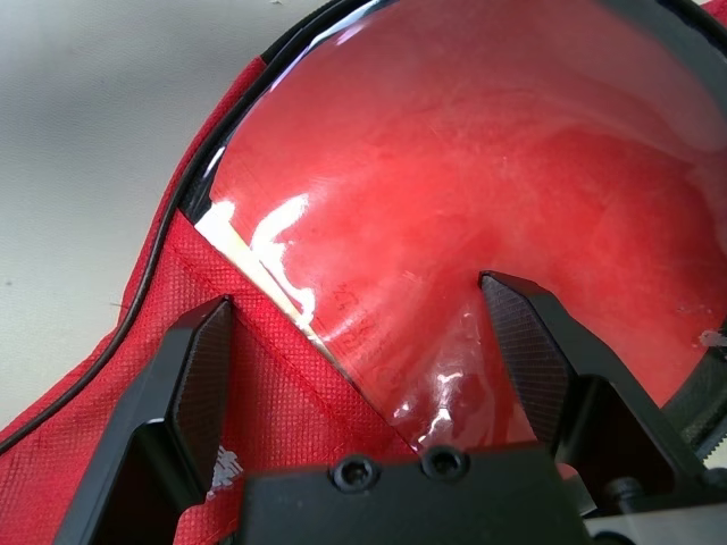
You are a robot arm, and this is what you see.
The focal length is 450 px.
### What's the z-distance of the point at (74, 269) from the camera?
0.126 m

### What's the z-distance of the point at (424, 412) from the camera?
0.120 m

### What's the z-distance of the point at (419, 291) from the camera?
0.126 m

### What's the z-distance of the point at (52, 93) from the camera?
0.132 m

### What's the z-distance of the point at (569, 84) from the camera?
0.133 m

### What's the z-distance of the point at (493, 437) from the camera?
0.121 m

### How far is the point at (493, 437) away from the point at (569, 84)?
0.106 m

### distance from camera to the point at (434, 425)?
0.120 m

